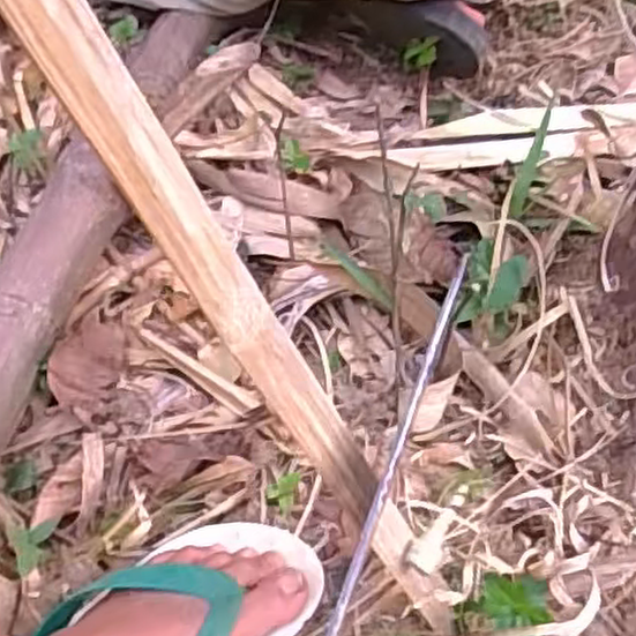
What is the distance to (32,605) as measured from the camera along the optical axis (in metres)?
0.550

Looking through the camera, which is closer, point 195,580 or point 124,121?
point 124,121

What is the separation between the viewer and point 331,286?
67.3 centimetres

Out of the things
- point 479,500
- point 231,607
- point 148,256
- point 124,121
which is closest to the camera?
point 124,121

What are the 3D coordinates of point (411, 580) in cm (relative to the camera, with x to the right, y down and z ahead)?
(5.3, 14.9, 47.9)

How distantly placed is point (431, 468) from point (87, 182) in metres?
0.369

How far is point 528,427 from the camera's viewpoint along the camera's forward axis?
0.581 metres

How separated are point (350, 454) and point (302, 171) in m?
0.430

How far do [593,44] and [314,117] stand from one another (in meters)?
0.320

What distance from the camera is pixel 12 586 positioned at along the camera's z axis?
0.549 m

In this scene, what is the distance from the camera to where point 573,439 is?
579 mm

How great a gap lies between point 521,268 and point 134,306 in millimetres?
331

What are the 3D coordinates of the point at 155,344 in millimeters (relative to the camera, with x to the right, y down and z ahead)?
(-131, 21, 684)

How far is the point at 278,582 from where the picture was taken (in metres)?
0.529

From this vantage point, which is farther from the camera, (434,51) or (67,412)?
(434,51)

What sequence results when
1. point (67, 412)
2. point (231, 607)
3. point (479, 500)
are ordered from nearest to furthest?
1. point (231, 607)
2. point (479, 500)
3. point (67, 412)

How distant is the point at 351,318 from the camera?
70.0 cm

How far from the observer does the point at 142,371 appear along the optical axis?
0.670 metres

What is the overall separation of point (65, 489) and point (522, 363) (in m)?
0.344

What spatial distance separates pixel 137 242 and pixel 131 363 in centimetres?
13.8

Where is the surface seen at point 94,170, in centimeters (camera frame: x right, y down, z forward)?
(-18.7, -12.3, 71.0)

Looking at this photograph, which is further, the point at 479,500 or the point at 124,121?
the point at 479,500

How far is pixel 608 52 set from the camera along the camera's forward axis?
0.874 m
